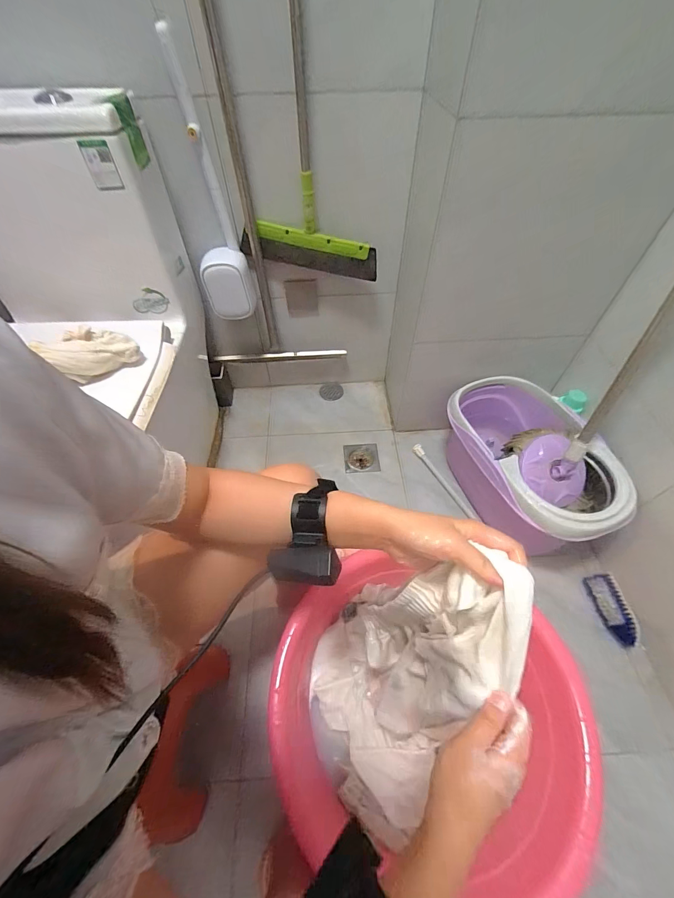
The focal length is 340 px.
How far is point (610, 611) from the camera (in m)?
0.698
